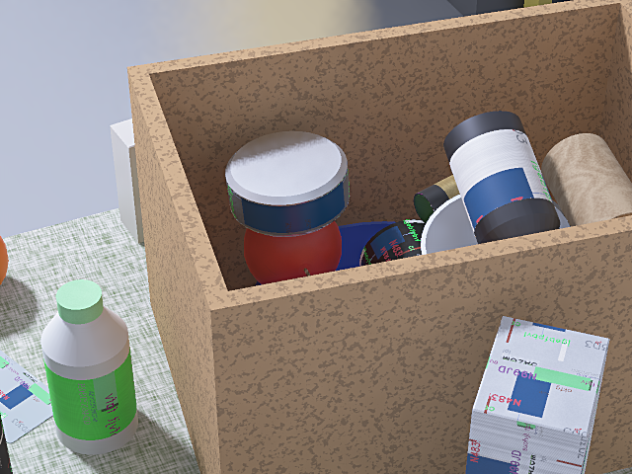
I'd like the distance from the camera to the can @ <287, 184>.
36.7 inches
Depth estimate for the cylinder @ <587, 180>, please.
35.1 inches
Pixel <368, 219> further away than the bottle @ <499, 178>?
yes
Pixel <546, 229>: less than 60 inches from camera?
yes
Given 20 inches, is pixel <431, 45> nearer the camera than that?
no
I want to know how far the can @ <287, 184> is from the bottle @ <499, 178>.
5.8 inches
